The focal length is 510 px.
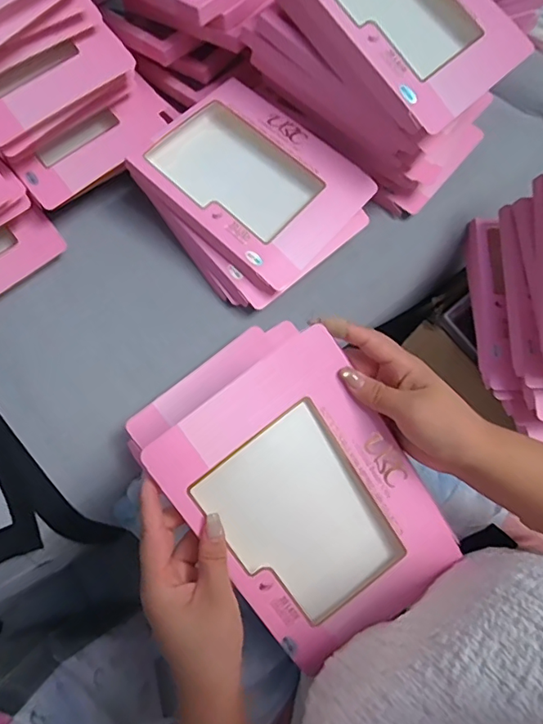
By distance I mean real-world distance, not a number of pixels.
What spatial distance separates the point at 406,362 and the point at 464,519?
23.4 cm

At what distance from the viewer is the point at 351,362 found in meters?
0.398

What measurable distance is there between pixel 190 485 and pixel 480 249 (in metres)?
0.466

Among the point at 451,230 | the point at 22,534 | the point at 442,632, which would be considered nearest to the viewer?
the point at 442,632

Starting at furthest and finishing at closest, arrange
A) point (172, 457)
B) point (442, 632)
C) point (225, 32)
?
point (225, 32) > point (172, 457) > point (442, 632)

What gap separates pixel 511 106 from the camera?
2.170 ft

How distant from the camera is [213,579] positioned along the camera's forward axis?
340 mm

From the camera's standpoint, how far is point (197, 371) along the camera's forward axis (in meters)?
0.490

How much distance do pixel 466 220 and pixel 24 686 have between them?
30.24 inches

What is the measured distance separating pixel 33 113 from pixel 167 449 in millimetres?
363

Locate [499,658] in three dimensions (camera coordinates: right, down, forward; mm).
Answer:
(114, 148, 256)

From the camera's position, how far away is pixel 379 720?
0.261 meters

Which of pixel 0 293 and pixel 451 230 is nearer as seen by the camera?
pixel 0 293

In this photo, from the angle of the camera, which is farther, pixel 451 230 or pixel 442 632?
pixel 451 230

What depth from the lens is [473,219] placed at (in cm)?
63.0

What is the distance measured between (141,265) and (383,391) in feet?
1.029

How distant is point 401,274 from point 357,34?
10.19 inches

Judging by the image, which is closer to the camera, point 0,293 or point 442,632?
point 442,632

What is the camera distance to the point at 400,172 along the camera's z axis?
0.536 m

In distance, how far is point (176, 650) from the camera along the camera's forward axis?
12.79 inches

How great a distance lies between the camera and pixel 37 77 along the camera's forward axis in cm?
49.1

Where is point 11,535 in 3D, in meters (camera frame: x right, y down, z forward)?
(-0.218, 0.146, 0.430)

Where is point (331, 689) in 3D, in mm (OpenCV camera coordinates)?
(40, 216, 337)
